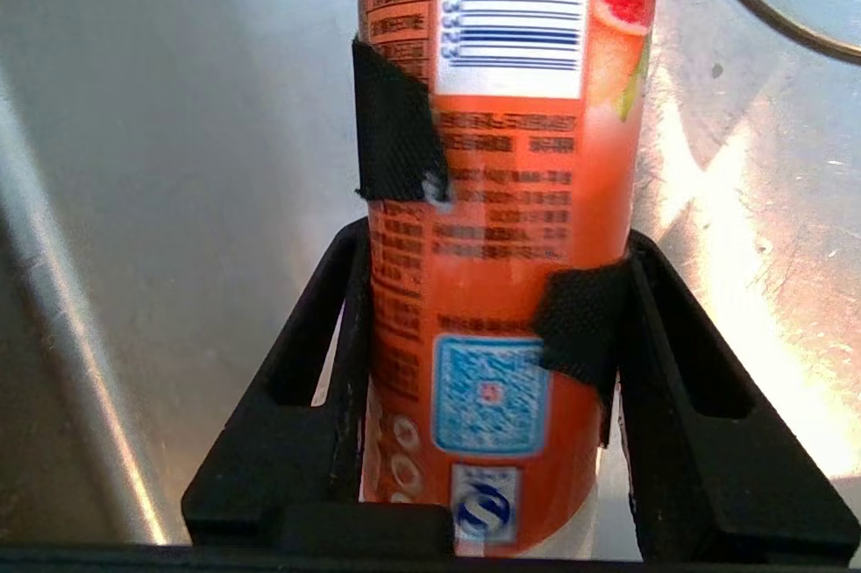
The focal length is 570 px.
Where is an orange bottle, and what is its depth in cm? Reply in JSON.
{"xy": [511, 19], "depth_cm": 8.0}
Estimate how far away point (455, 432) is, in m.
0.096
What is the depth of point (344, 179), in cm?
14.8
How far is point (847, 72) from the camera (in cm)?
13.0
